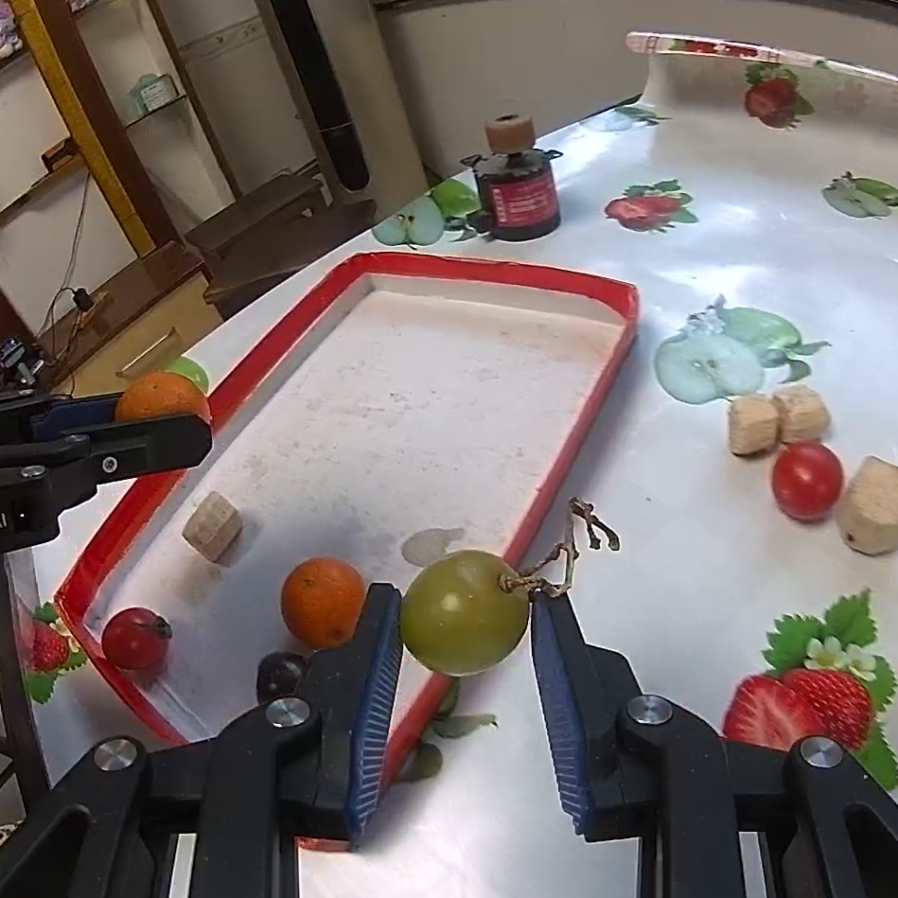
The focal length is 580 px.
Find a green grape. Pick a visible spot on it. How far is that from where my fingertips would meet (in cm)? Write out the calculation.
Where the fingertips would meet: at (466, 612), depth ≈ 12.9 cm
Green grape: at (462, 621), depth ≈ 11.4 cm
Forward = object depth - fingertip depth = 11.4 - 12.9 = -1.5 cm
Right of the fingertips ≈ -0.1 cm
Down from the fingertips ≈ -0.2 cm
Straight-line distance = √(forward² + right² + down²) = √((-1.5)² + (-0.1)² + (-0.2)²) = 1.5 cm
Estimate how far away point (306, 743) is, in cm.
7.1
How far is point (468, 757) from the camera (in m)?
0.191
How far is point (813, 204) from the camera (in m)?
0.366
